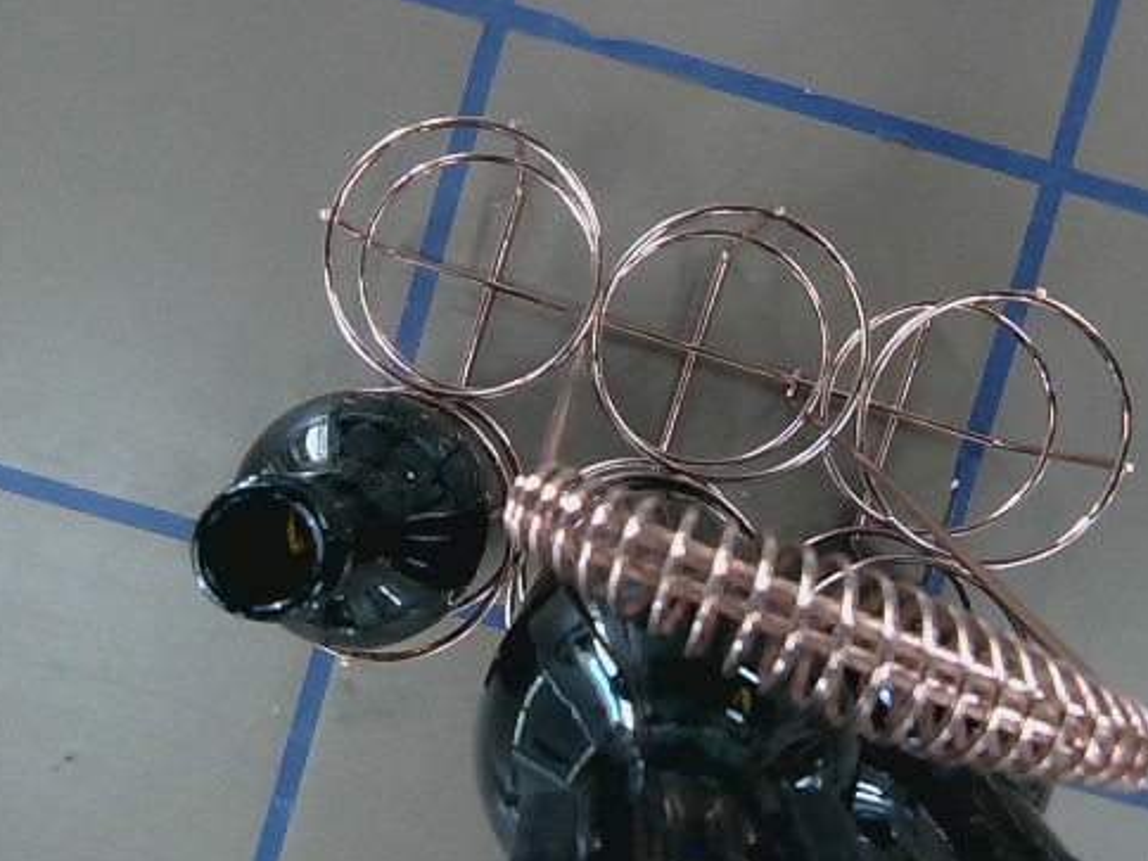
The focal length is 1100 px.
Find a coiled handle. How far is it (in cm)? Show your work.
Pixel: (888, 660)
Opposite edges: (513, 489), (1144, 780)
Apparent span = sqrt((1144 - 513)^2 + (780 - 489)^2) = 695 px
Real span: about 9.3 cm
Distance from the camera = focal length * real span / apparent span = 1100 * 9.3 / 695 = 14.7 cm
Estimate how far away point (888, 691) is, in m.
0.140
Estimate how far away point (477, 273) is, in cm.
45.0
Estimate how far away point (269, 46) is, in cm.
44.2
